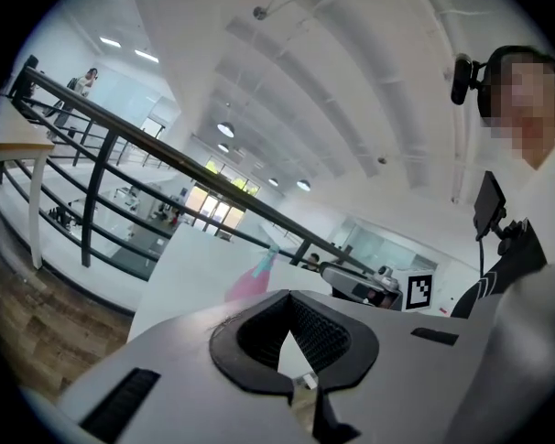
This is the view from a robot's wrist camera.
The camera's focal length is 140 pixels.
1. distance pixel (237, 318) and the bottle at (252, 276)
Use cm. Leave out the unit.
24.5
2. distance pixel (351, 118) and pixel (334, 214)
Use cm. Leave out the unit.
323.8
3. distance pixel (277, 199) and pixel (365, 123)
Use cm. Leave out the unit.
519.8
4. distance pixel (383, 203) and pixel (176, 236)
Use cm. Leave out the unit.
466.4
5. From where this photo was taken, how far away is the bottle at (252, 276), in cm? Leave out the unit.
29.8
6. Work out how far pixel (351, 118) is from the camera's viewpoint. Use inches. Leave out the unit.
103.1
